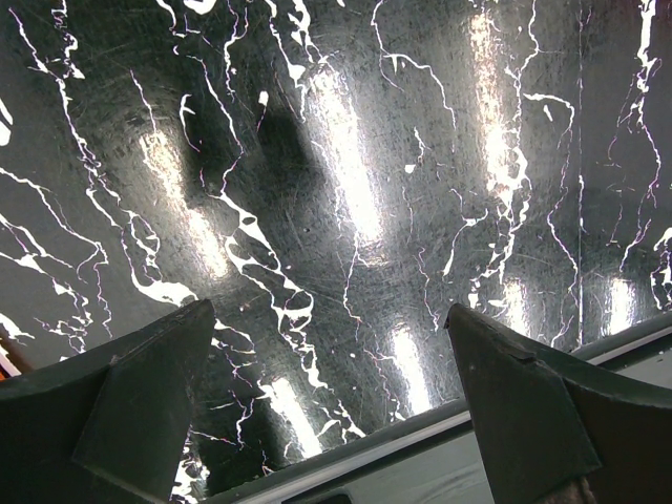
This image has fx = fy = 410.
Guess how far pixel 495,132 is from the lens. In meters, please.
0.241
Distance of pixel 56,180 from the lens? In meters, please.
0.200
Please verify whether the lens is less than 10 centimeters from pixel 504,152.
No
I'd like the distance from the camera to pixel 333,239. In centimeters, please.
24.7
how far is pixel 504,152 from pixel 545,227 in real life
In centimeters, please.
6.6
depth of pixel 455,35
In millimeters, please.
214
